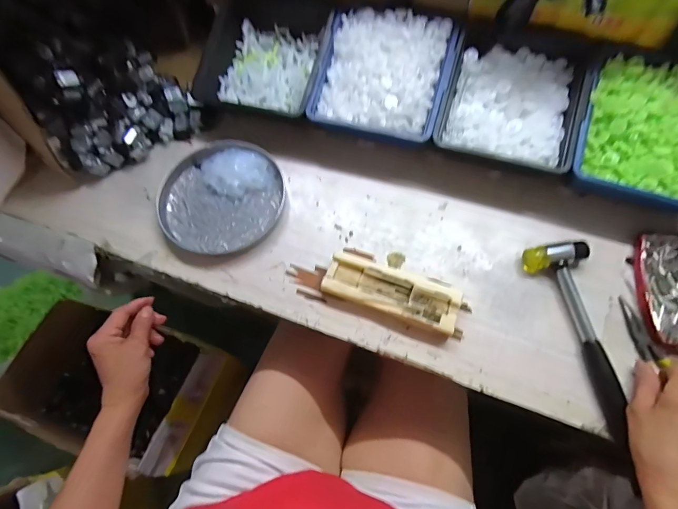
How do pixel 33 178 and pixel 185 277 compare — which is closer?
pixel 185 277

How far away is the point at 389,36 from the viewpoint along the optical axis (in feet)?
1.492

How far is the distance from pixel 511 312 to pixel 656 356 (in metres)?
0.134

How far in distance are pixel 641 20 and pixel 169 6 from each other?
54.9 cm

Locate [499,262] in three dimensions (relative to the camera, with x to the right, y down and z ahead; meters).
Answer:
(0.174, 0.008, 0.426)

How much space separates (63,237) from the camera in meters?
0.465

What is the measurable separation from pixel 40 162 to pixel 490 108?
1.829 feet

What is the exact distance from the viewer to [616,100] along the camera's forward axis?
16.25 inches

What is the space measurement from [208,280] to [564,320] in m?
0.375

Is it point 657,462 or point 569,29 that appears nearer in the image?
point 657,462

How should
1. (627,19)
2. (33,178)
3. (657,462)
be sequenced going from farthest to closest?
(33,178) > (627,19) > (657,462)

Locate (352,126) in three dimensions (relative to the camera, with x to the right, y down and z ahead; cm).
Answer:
(1.5, -14.6, 44.8)

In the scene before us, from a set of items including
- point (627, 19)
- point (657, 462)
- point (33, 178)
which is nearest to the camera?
point (657, 462)

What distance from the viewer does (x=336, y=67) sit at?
459 mm

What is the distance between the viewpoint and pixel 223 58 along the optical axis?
20.12 inches

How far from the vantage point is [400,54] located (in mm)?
449

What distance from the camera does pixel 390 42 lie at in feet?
1.486

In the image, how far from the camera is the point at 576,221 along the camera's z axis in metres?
0.452

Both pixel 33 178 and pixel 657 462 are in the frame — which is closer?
pixel 657 462

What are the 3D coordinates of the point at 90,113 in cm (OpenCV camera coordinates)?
(-31.1, -17.7, 49.2)

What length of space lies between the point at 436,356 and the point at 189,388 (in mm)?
471

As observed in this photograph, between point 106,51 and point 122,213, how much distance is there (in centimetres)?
23.0

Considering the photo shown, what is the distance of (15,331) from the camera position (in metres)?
1.075
